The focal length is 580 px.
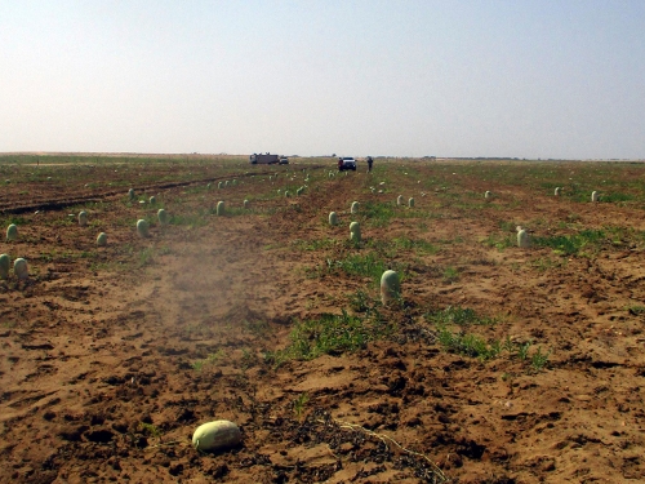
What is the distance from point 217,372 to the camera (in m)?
5.62

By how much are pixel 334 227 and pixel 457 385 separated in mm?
9905

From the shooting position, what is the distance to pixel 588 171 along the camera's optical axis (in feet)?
200

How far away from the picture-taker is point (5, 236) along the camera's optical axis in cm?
1312

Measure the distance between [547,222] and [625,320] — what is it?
9.04 meters

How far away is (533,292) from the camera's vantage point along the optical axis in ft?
27.1

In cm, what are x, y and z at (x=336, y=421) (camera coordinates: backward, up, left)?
(-462, -142, -11)

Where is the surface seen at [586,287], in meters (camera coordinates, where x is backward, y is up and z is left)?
(-8.30, -0.64, -3.73)

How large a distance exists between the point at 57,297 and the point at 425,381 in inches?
218

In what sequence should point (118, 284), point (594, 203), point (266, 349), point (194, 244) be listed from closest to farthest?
point (266, 349) → point (118, 284) → point (194, 244) → point (594, 203)

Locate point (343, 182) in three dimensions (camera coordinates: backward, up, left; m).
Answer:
(-35.26, 3.58, -1.28)

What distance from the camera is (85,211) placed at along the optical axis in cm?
1692

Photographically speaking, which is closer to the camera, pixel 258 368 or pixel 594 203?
pixel 258 368

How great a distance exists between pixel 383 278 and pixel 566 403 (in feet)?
10.7

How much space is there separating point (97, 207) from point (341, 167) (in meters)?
34.5

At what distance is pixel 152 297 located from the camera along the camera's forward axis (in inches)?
328

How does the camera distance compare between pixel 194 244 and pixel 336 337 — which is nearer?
pixel 336 337

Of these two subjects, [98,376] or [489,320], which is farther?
[489,320]

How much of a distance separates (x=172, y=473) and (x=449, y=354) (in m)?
3.14

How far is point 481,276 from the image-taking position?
926 centimetres

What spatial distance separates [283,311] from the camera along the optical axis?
7579 millimetres

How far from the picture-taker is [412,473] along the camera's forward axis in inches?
151

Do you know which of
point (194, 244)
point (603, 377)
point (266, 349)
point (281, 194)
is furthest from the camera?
point (281, 194)
